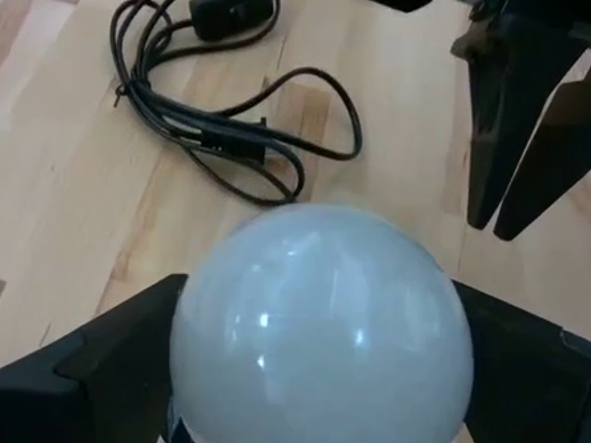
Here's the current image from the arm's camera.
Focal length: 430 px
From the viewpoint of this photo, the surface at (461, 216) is 271 mm away.
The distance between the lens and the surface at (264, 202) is 247 mm.
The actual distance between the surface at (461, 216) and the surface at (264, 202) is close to 122 mm.
